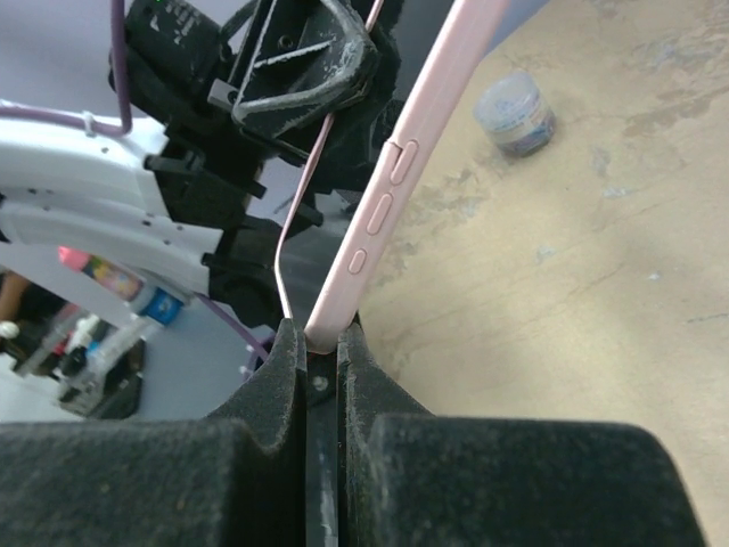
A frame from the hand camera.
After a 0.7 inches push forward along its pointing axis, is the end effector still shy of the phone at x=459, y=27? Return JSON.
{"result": true}
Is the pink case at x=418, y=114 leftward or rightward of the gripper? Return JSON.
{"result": "right"}
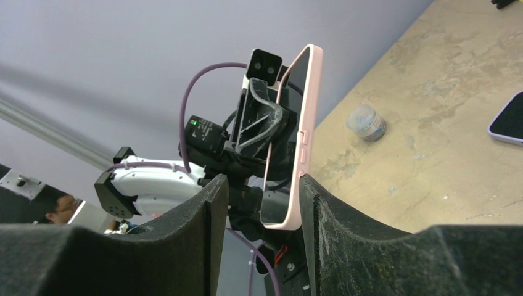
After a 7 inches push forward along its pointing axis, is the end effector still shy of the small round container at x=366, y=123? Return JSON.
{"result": true}
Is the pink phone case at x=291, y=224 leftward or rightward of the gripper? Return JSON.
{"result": "right"}
